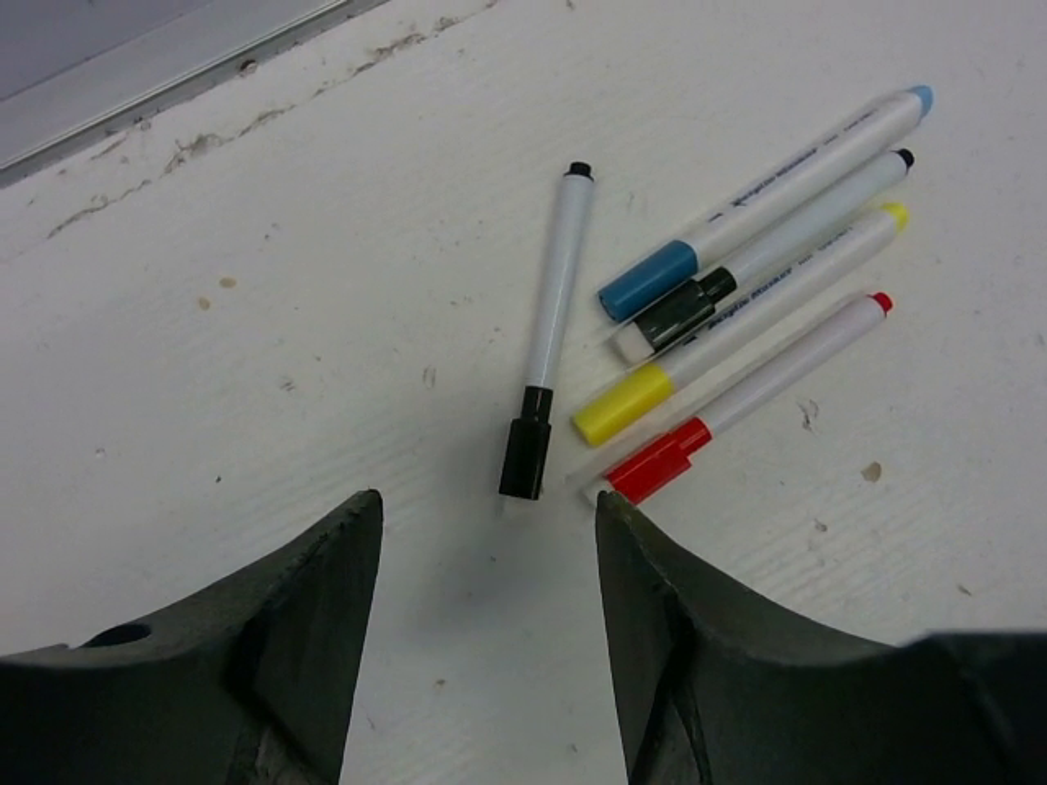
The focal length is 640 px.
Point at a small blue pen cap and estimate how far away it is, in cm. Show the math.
Position in the image: (671, 265)
Endpoints: (605, 310), (693, 250)
Span in pixels = sqrt((693 - 605)^2 + (310 - 250)^2) = 107 px
Actual span: about 3.2 cm
Depth = focal length * actual span / span in pixels = 640 * 3.2 / 107 = 19.1 cm
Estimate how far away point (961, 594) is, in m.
0.199
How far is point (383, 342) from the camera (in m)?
0.200
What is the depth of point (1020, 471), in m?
0.201
